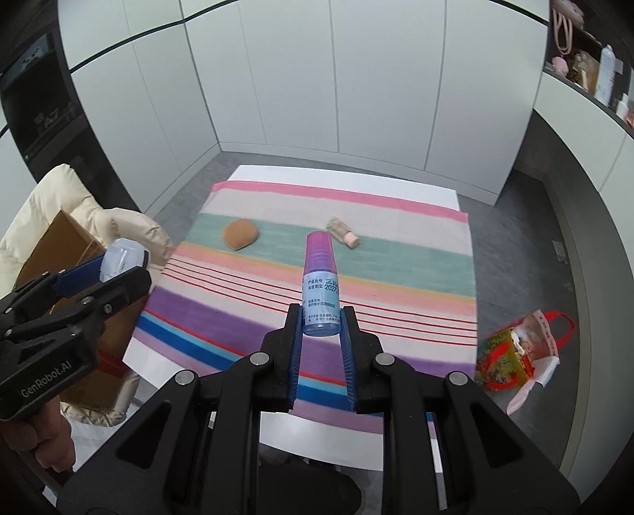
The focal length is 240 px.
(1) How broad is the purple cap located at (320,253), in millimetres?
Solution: Around 15 millimetres.
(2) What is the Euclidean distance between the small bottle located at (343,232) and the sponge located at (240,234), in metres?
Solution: Around 0.187 metres.
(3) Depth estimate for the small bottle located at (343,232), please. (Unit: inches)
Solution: Around 15.9 inches.
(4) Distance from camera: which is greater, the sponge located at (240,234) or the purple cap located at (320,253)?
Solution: The sponge.
